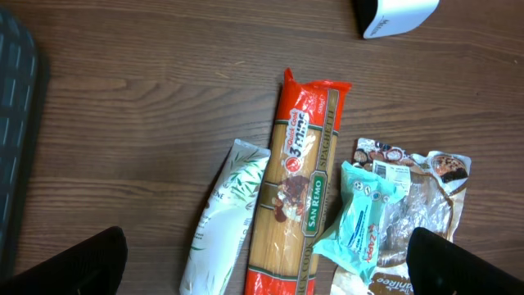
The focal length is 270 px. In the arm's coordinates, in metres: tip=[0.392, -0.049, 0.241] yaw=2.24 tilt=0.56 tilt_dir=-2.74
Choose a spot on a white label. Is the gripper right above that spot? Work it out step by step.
White label: pixel (395, 173)
Spot straight below the gripper: (231, 193)
Offset right in the image ≈ 0.217 m
Offset up in the image ≈ 0.023 m
Image right, in the arm's axes = (cos(yaw), sin(yaw)) = (cos(2.24), sin(2.24)) = (-0.620, 0.784)
Image up, in the arm's axes = (-sin(yaw), cos(yaw)) = (-0.784, -0.620)
Move = offset right × image right + offset up × image up = 0.217 × (-0.620, 0.784) + 0.023 × (-0.784, -0.620) = (-0.153, 0.156) m
Goal = tip + move = (0.392, -0.049) + (-0.153, 0.156) = (0.239, 0.107) m
Length of the move = √((-0.153)² + 0.156²) = 0.219 m
Lined up (within 0.02 m)? 0.219 ≥ 0.02, so no
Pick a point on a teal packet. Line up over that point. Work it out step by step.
Teal packet: pixel (348, 242)
Spot straight below the gripper: (231, 193)
Offset right in the image ≈ 0.136 m
Offset up in the image ≈ -0.058 m
Image right, in the arm's axes = (cos(yaw), sin(yaw)) = (cos(2.24), sin(2.24)) = (-0.620, 0.784)
Image up, in the arm's axes = (-sin(yaw), cos(yaw)) = (-0.784, -0.620)
Move = offset right × image right + offset up × image up = 0.136 × (-0.620, 0.784) + (-0.058) × (-0.784, -0.620) = (-0.039, 0.143) m
Goal = tip + move = (0.392, -0.049) + (-0.039, 0.143) = (0.353, 0.094) m
Length of the move = √((-0.039)² + 0.143²) = 0.148 m
Lined up to begin with (within 0.02 m)? 0.148 ≥ 0.02, so no
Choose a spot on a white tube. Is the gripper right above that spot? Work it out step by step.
White tube: pixel (226, 217)
Spot straight below the gripper: (231, 193)
Offset right in the image ≈ -0.005 m
Offset up in the image ≈ -0.027 m
Image right, in the arm's axes = (cos(yaw), sin(yaw)) = (cos(2.24), sin(2.24)) = (-0.620, 0.784)
Image up, in the arm's axes = (-sin(yaw), cos(yaw)) = (-0.784, -0.620)
Move = offset right × image right + offset up × image up = -0.005 × (-0.620, 0.784) + (-0.027) × (-0.784, -0.620) = (0.024, 0.013) m
Goal = tip + move = (0.392, -0.049) + (0.024, 0.013) = (0.416, -0.036) m
Length of the move = √(0.024² + 0.013²) = 0.027 m
Lined up (within 0.02 m)? 0.027 ≥ 0.02, so no
